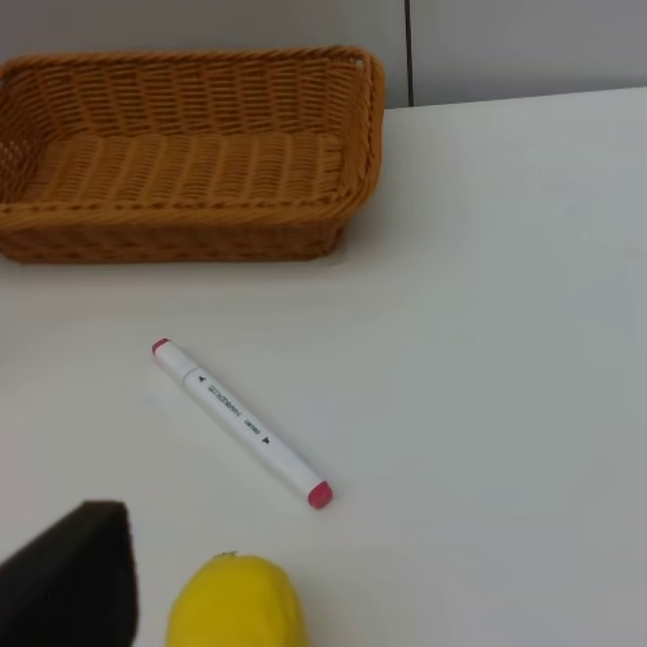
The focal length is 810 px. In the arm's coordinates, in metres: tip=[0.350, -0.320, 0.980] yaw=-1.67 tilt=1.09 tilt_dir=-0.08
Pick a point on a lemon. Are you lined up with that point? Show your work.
Lemon: pixel (236, 604)
Where the gripper would land if lowered straight down: below the picture
Offset right in the picture ~ -0.077 m
Offset up in the picture ~ 0.076 m
Picture right, in the arm's axes = (cos(yaw), sin(yaw)) = (cos(-1.67), sin(-1.67)) = (-0.099, -0.995)
Picture up, in the arm's axes = (-sin(yaw), cos(yaw)) = (0.995, -0.099)
Move = offset right * picture right + offset up * picture up = -0.077 * (-0.099, -0.995) + 0.076 * (0.995, -0.099) = (0.083, 0.069) m
New position = tip + move = (0.350, -0.320) + (0.083, 0.069) = (0.433, -0.251) m
Distance to move = sqrt(0.083**2 + 0.069**2) = 0.108 m
Lined up (within 0.02 m)? 0.108 >= 0.02, so no
